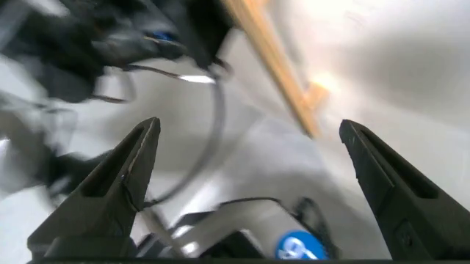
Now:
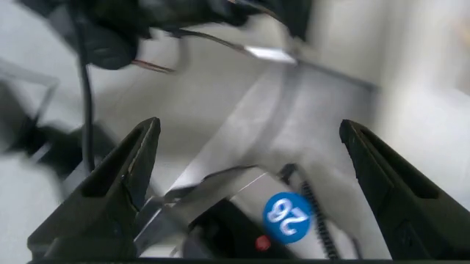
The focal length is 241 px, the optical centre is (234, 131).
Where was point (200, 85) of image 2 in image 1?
[177, 148]
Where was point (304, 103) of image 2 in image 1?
[289, 165]
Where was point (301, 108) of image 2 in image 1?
[285, 170]
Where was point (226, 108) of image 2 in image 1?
[210, 164]
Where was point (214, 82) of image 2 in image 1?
[193, 143]
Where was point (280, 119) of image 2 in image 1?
[263, 179]
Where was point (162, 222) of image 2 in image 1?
out of view
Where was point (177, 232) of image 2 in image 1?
out of view
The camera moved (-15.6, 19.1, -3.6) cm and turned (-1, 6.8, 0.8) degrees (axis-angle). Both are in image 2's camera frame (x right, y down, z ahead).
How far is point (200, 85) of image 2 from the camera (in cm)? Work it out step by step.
In image 1: (177, 148)
Lens distortion: small
Without the rotation = (177, 148) rotated by (1, -6.8, -0.8) degrees = (146, 145)
Disparity in y = 145 - 85 = 60 px
Pixels from centre = 145 - 131 = 14 px
Depth = (focal length · move down - pixels from centre · move ahead) / disparity = (241 · 19.1 - 14 · (-3.6)) / 60 = (4603.1 - (-50.4)) / 60 = 4653.5 / 60 = 77.6 cm
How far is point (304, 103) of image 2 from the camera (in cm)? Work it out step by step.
In image 1: (289, 165)
Lens distortion: small
Without the rotation = (289, 165) rotated by (1, -6.8, -0.8) degrees = (260, 160)
Disparity in y = 160 - 103 = 57 px
Pixels from centre = 160 - 131 = 29 px
Depth = (focal length · move down - pixels from centre · move ahead) / disparity = (241 · 19.1 - 29 · (-3.6)) / 57 = (4603.1 - (-104.4)) / 57 = 4707.5 / 57 = 82.6 cm
